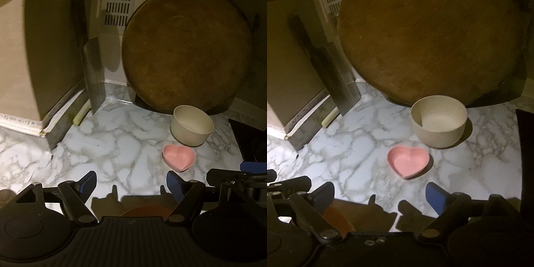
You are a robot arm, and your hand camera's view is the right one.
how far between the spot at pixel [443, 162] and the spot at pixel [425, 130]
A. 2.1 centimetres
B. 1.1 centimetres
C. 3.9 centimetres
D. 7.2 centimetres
D. 7.2 centimetres

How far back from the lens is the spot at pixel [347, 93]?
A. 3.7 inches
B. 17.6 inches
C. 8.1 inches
B. 17.6 inches

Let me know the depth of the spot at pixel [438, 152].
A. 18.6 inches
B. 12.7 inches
B. 12.7 inches

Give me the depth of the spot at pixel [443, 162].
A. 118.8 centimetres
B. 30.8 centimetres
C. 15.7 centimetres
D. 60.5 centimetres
B. 30.8 centimetres

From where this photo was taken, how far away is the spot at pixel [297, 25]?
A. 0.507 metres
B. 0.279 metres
B. 0.279 metres

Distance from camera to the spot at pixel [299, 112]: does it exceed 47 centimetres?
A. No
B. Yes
A. No

